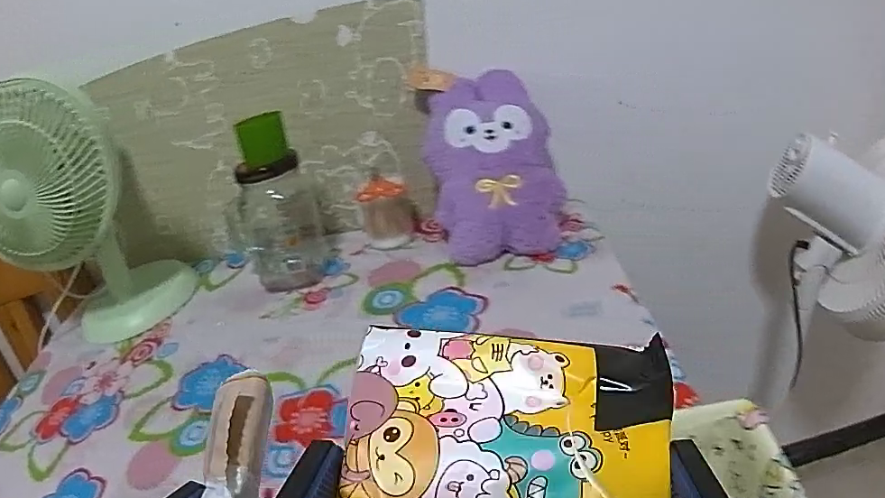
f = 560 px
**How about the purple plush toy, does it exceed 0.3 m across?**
no

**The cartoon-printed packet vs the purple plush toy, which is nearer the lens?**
the cartoon-printed packet

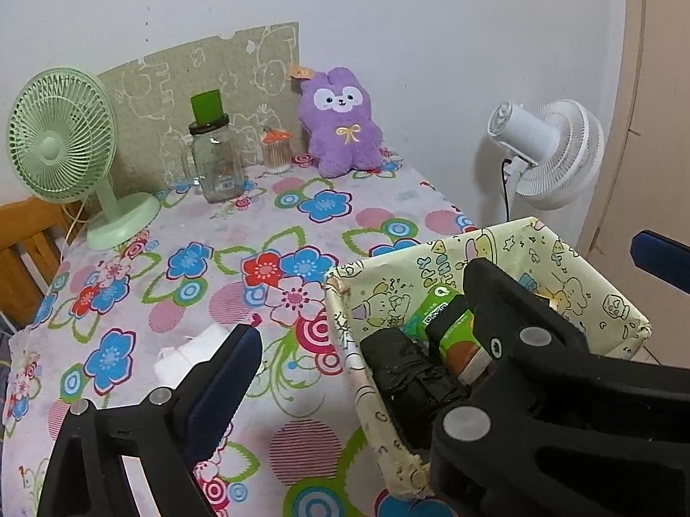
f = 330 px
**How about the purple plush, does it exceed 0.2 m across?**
no

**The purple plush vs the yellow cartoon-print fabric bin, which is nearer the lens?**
the yellow cartoon-print fabric bin

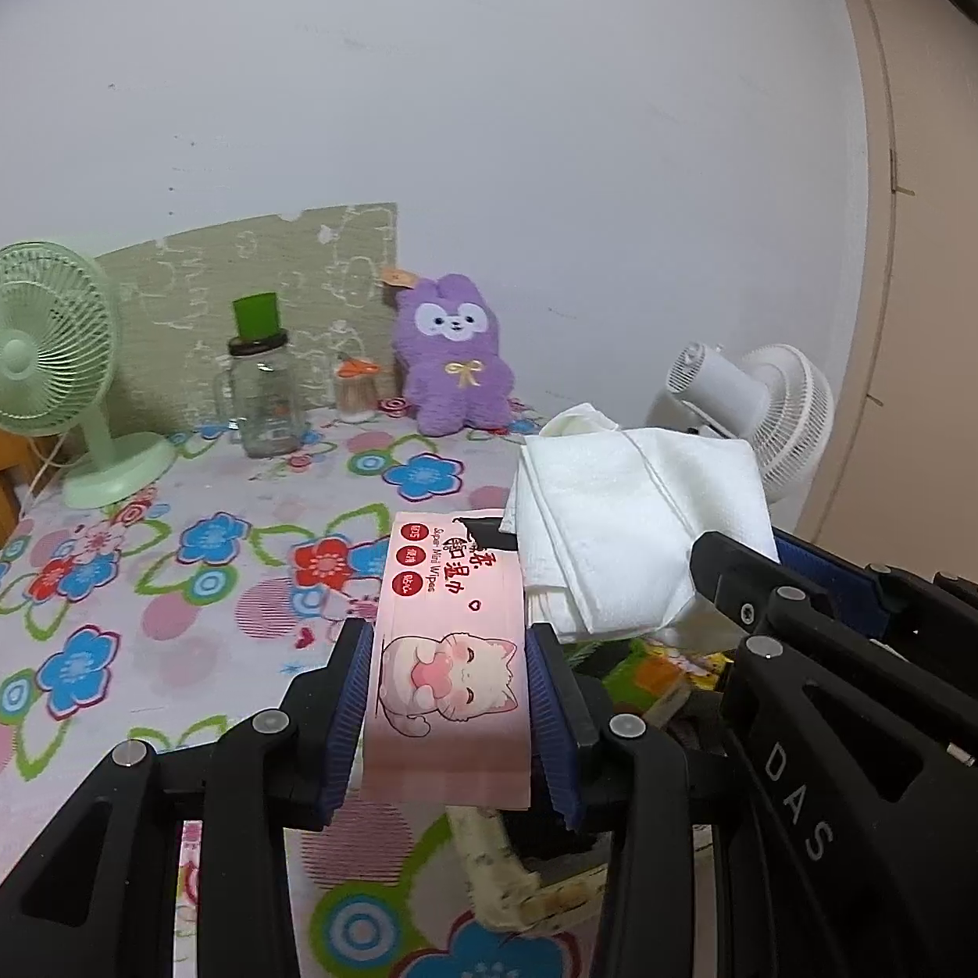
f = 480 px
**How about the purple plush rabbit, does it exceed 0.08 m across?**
yes

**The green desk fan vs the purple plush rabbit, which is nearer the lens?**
the green desk fan

